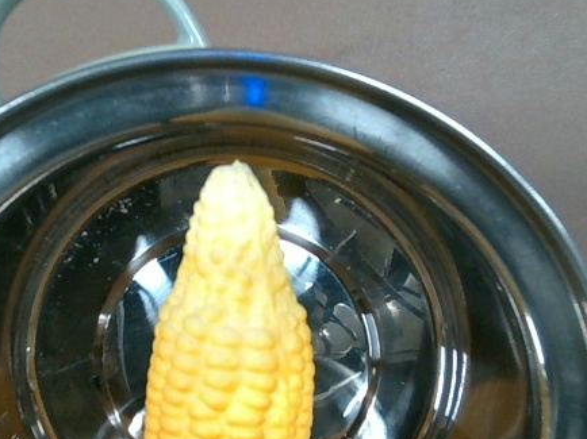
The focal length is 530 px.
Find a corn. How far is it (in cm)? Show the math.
Location: (231, 369)
Endpoints: (149, 372), (313, 378)
Apparent span = sqrt((313 - 149)**2 + (378 - 372)**2) = 164 px
Real span ~ 3.8 cm
Distance = focal length * real span / apparent span = 530 * 3.8 / 164 = 12.3 cm
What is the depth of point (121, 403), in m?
0.230
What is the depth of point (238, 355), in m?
0.113
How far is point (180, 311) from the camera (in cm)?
11.9
